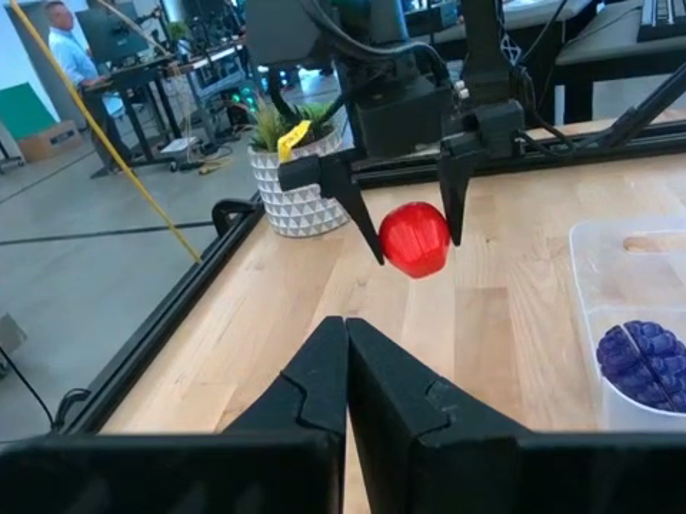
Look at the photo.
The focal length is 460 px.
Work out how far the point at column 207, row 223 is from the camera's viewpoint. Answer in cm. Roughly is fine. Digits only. 298
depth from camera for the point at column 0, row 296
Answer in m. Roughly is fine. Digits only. 2.66
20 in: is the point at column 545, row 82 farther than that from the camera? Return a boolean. True
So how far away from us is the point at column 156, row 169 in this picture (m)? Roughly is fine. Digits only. 4.41
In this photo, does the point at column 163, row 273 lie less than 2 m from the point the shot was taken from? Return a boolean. False
